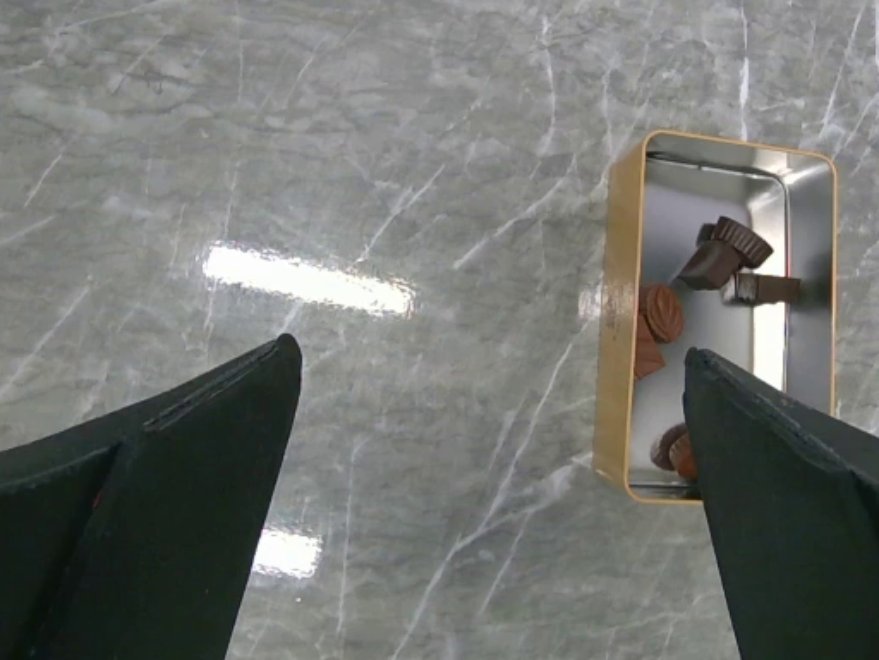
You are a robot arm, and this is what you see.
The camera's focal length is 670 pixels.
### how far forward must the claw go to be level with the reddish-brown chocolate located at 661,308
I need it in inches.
Approx. 5.8 in.

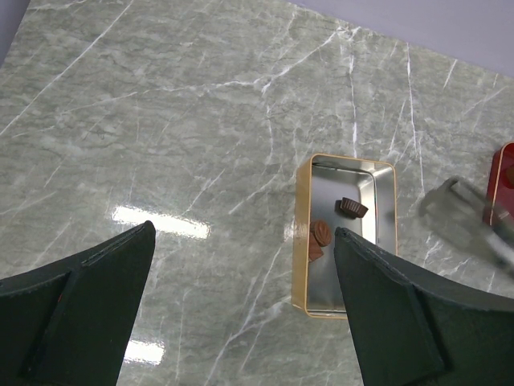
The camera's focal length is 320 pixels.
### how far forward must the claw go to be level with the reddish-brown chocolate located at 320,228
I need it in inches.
Approx. 5.6 in.

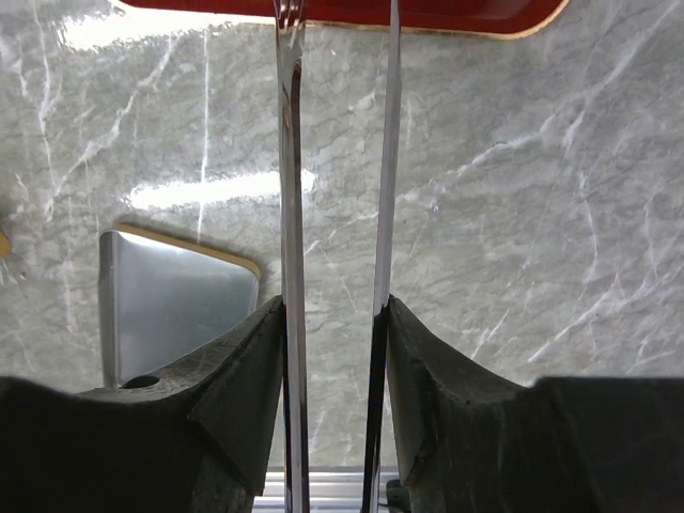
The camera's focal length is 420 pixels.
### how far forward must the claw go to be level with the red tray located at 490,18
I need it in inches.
Approx. 5.9 in.

